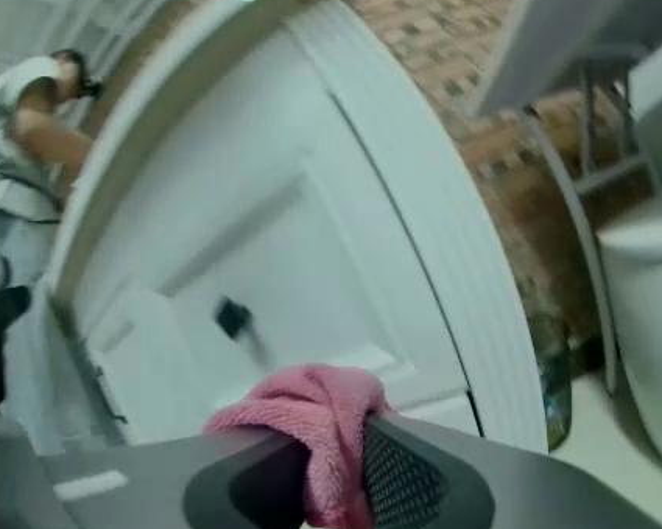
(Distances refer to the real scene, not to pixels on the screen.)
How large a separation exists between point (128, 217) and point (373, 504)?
35.2cm

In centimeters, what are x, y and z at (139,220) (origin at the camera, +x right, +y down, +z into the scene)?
(-21.7, -5.6, 22.9)

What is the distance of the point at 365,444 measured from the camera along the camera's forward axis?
0.274 ft

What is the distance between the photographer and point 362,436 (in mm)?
84

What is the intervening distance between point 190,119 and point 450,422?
34.2cm

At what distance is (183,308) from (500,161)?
707 mm

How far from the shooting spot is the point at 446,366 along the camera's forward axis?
0.14 m

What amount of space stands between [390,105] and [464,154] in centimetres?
51.4

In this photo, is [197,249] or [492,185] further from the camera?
[492,185]

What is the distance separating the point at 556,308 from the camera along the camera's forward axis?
465mm

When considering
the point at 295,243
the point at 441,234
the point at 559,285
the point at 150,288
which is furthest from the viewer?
the point at 559,285

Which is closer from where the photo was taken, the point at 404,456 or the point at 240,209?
the point at 404,456

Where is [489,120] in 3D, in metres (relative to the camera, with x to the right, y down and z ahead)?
(0.395, -0.381, 0.493)

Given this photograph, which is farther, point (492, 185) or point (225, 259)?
point (492, 185)

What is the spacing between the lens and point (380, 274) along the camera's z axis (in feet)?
0.49

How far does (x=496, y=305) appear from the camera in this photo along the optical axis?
0.13 meters

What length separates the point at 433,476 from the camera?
1.82 inches

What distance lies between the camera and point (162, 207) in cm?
21.4

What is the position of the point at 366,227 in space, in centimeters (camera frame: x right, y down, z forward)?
(2.3, -2.4, 15.1)

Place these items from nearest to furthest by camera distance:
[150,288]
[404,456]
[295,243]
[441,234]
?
1. [404,456]
2. [441,234]
3. [295,243]
4. [150,288]

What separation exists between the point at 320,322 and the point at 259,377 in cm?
8.8

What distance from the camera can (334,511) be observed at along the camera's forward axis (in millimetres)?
65

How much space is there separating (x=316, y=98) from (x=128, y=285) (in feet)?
0.97
